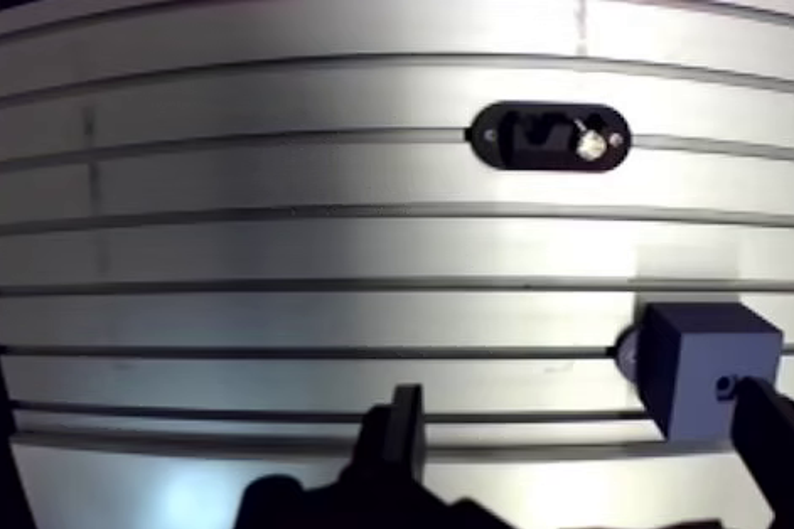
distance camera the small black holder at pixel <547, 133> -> 39.1 cm
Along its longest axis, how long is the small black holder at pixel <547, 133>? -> 10.8 cm
